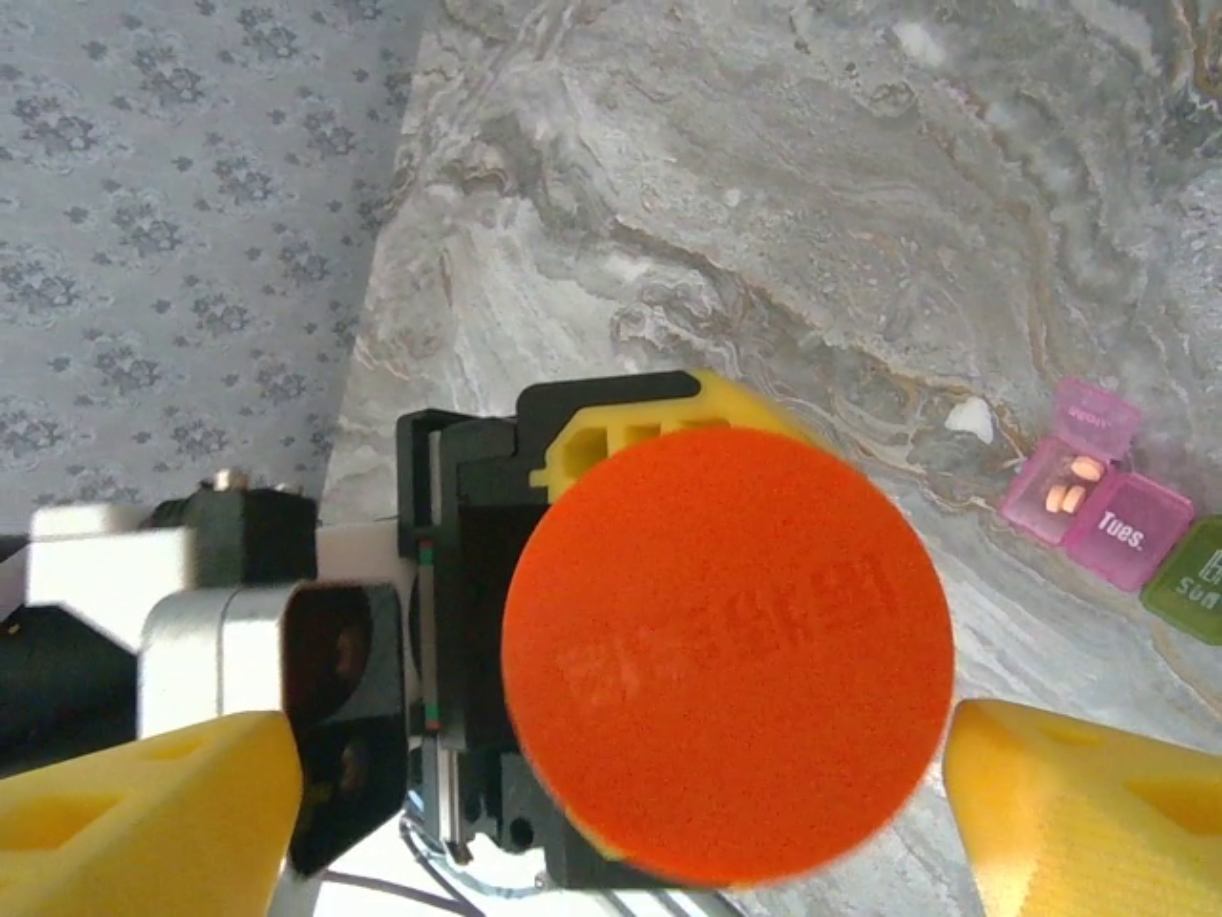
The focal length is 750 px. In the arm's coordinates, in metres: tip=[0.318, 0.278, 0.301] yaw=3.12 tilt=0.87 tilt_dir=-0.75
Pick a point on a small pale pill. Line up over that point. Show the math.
Small pale pill: pixel (1089, 469)
Going straight down, the gripper lands at: (622, 741)
Offset right in the image ≈ 0.011 m
Offset up in the image ≈ 0.045 m
Image right, in the arm's axes = (cos(yaw), sin(yaw)) = (cos(3.12), sin(3.12)) = (-1.000, 0.022)
Image up, in the arm's axes = (-sin(yaw), cos(yaw)) = (-0.022, -1.000)
Move = offset right · image right + offset up · image up = 0.011 · (-1.000, 0.022) + 0.045 · (-0.022, -1.000) = (-0.012, -0.045) m
New position = tip + move = (0.318, 0.278) + (-0.012, -0.045) = (0.306, 0.233) m
Length of the move = √((-0.012)² + (-0.045)²) = 0.047 m
Lined up already (within 0.02 m)? 0.047 ≥ 0.02, so no
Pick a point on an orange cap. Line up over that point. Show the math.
Orange cap: pixel (728, 650)
Going straight down, the gripper lands at: (622, 741)
Offset right in the image ≈ 0.020 m
Offset up in the image ≈ 0.013 m
Image right, in the arm's axes = (cos(yaw), sin(yaw)) = (cos(3.12), sin(3.12)) = (-1.000, 0.022)
Image up, in the arm's axes = (-sin(yaw), cos(yaw)) = (-0.022, -1.000)
Move = offset right · image right + offset up · image up = 0.020 · (-1.000, 0.022) + 0.013 · (-0.022, -1.000) = (-0.020, -0.013) m
New position = tip + move = (0.318, 0.278) + (-0.020, -0.013) = (0.298, 0.265) m
Length of the move = √((-0.020)² + (-0.013)²) = 0.024 m
Lined up already (within 0.02 m)? 0.024 ≥ 0.02, so no
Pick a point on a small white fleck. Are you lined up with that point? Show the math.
Small white fleck: pixel (969, 415)
Going straight down, the gripper lands at: (622, 741)
Offset right in the image ≈ -0.037 m, after correcting for the viewing angle (in raw pixels, the point is right of the landing spot)
Offset up in the image ≈ 0.073 m
Image right, in the arm's axes = (cos(yaw), sin(yaw)) = (cos(3.12), sin(3.12)) = (-1.000, 0.022)
Image up, in the arm's axes = (-sin(yaw), cos(yaw)) = (-0.022, -1.000)
Move = offset right · image right + offset up · image up = -0.037 · (-1.000, 0.022) + 0.073 · (-0.022, -1.000) = (0.035, -0.074) m
New position = tip + move = (0.318, 0.278) + (0.035, -0.074) = (0.353, 0.204) m
Length of the move = √(0.035² + (-0.074)²) = 0.082 m
Lined up (within 0.02 m)? 0.082 ≥ 0.02, so no
